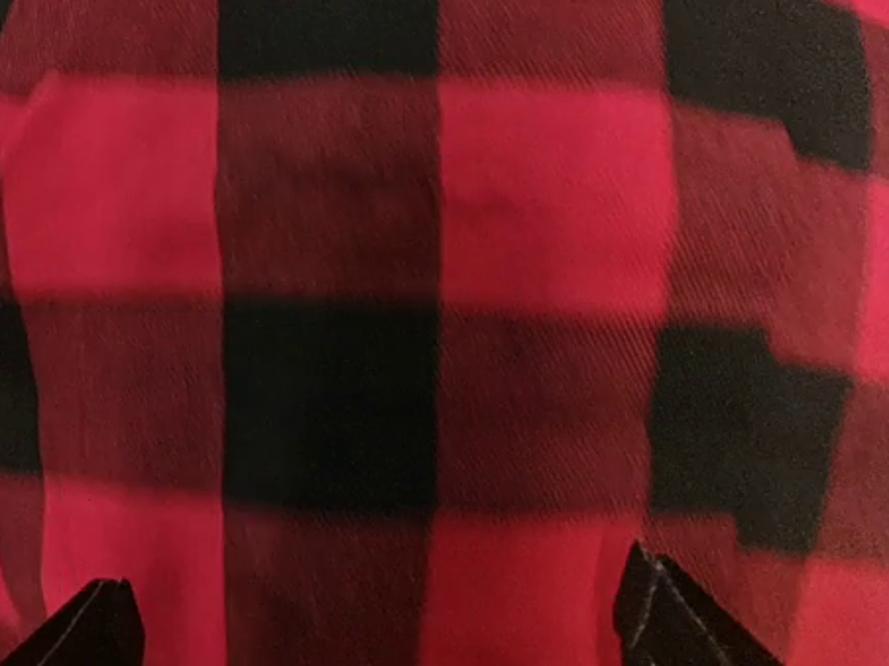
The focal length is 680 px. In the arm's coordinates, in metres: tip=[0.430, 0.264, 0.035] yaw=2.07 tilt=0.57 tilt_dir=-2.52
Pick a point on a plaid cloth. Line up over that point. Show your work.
Plaid cloth: pixel (423, 222)
Spot straight below the gripper: (370, 589)
Offset right in the image ≈ 0.010 m
Offset up in the image ≈ 0.063 m
Image right, in the arm's axes = (cos(yaw), sin(yaw)) = (cos(2.07), sin(2.07)) = (-0.479, 0.878)
Image up, in the arm's axes = (-sin(yaw), cos(yaw)) = (-0.878, -0.479)
Move = offset right * image right + offset up * image up = 0.010 * (-0.479, 0.878) + 0.063 * (-0.878, -0.479) = (-0.060, -0.021) m
Target = tip + move = (0.430, 0.264) + (-0.060, -0.021) = (0.370, 0.243) m
Length of the move = sqrt((-0.060)^2 + (-0.021)^2) = 0.064 m
Lined up before moving (within 0.02 m)? 0.064 >= 0.02, so no
